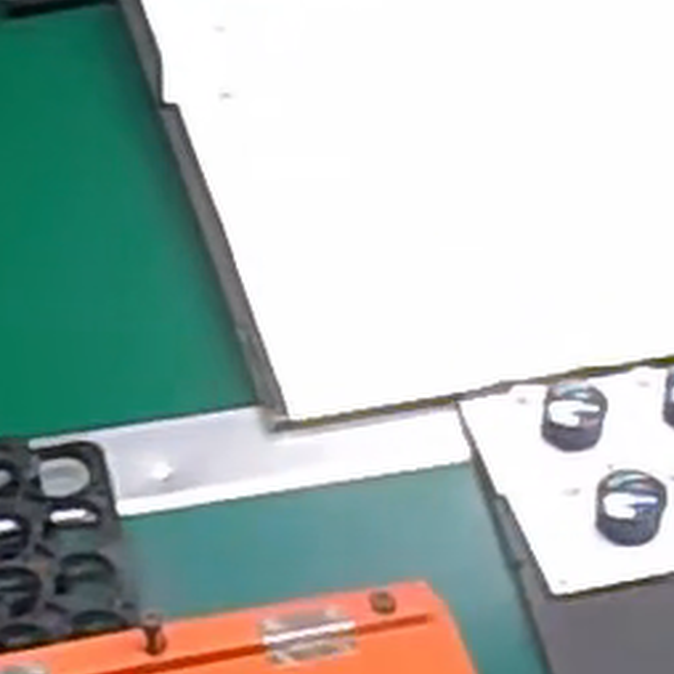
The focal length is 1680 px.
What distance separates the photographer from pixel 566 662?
0.504 metres

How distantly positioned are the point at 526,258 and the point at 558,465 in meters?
0.122

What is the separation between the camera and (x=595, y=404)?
0.566 meters

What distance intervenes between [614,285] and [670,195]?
0.063 m

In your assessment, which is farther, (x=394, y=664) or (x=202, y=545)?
(x=202, y=545)

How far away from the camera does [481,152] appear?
2.307 feet

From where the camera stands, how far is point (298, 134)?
70.2cm

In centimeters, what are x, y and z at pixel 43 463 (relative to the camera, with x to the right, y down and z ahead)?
(-9.8, 4.2, 55.3)

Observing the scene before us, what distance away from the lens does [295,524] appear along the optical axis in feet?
1.797

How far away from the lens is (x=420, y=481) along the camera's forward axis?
22.27 inches

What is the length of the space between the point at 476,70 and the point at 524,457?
229 mm

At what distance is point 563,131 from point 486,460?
0.198 metres

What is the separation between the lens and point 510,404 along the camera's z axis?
1.904 ft

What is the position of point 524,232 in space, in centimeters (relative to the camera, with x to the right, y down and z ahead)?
(7.3, -4.1, 67.2)

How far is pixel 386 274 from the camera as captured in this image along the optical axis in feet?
2.121

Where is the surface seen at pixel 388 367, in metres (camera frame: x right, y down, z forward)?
(0.018, 0.011, 0.603)

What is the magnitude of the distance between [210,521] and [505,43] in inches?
11.86

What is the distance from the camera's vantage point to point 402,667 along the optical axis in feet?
1.490

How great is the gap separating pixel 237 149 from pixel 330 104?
0.164 ft
